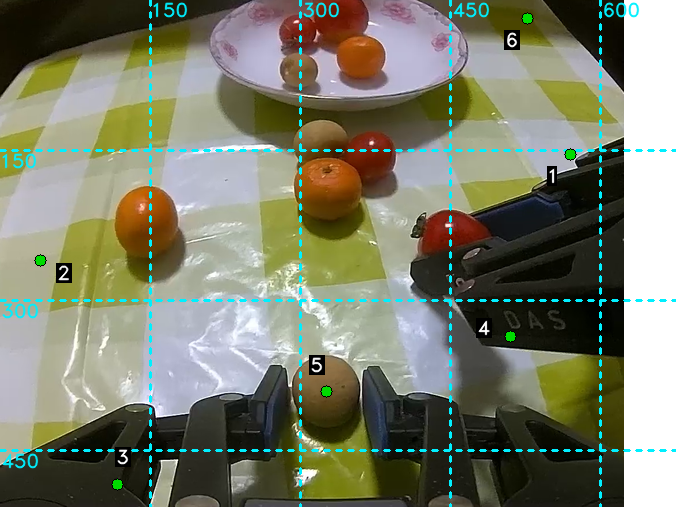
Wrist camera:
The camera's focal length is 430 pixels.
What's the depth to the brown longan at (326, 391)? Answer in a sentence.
The brown longan at (326, 391) sits about 13.9 centimetres away.

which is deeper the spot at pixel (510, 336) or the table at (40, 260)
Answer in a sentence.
The table at (40, 260) sits farther back.

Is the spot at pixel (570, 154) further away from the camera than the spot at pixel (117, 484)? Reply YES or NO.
YES

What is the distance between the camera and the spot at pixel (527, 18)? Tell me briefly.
34.9 centimetres, roughly.

